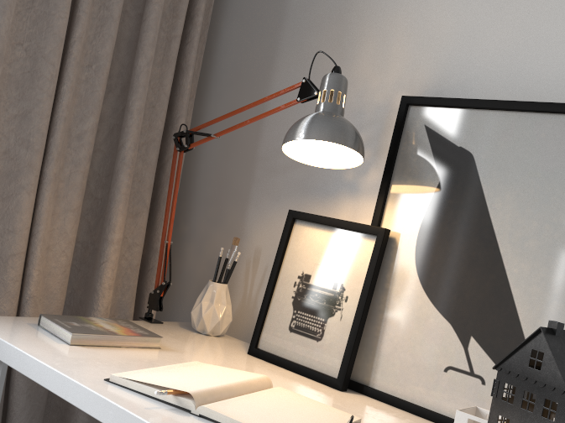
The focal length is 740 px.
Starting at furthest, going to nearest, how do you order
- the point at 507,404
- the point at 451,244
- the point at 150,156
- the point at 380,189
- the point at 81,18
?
1. the point at 150,156
2. the point at 81,18
3. the point at 380,189
4. the point at 451,244
5. the point at 507,404

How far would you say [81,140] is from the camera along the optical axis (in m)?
1.76

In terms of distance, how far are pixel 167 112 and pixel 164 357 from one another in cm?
77

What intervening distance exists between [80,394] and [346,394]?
1.81ft

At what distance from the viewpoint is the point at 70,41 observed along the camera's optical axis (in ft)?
5.58

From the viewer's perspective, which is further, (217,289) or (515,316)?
(217,289)

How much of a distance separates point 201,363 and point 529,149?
72cm

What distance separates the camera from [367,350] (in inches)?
60.0

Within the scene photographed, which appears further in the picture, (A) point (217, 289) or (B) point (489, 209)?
(A) point (217, 289)

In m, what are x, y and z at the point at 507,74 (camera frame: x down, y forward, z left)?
(-0.27, 1.49, -0.44)

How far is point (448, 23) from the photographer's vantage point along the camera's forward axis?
62.7 inches

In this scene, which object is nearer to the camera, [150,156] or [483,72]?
[483,72]

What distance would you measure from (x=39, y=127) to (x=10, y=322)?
1.50ft

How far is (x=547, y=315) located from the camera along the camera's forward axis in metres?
1.32

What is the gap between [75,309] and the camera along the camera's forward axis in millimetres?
1855

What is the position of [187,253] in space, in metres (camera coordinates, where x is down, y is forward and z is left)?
(0.11, 2.02, 0.26)

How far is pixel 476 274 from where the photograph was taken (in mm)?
1410

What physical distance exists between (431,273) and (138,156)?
83 centimetres

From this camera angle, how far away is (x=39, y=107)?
65.0 inches

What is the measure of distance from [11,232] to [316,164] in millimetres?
701

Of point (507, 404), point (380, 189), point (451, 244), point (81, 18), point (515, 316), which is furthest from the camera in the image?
point (81, 18)

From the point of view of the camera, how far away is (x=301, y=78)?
1.84m

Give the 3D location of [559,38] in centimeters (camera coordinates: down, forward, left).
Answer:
(-33, 144, -52)
